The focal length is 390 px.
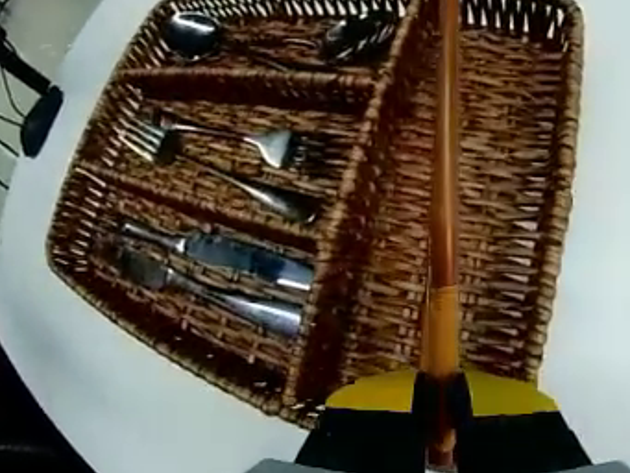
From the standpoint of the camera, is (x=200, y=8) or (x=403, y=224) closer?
(x=403, y=224)

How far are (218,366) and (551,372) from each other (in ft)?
0.569

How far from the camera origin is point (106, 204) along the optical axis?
319mm

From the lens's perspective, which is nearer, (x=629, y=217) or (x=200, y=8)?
(x=629, y=217)

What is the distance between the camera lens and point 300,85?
8.74 inches

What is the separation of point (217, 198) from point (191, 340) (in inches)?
3.78

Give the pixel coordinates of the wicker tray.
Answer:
(542,191)

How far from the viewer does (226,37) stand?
12.01 inches

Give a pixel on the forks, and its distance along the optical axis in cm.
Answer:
(272, 143), 24.9 cm

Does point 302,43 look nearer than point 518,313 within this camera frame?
No

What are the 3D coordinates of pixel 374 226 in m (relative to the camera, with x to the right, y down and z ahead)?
(0.032, -0.006, 0.211)

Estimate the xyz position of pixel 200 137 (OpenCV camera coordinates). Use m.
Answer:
(-0.091, -0.072, 0.286)

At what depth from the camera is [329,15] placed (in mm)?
264

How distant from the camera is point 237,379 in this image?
0.188 meters

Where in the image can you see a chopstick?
(448,126)

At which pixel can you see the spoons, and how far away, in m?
[350,36], 0.236 m

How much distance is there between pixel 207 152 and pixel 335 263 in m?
0.151

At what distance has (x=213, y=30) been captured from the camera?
0.293m

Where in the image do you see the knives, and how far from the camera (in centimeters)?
(224, 255), 24.5 centimeters

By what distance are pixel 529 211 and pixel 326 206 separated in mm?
115

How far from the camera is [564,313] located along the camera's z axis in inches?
6.66

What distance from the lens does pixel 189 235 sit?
10.42 inches
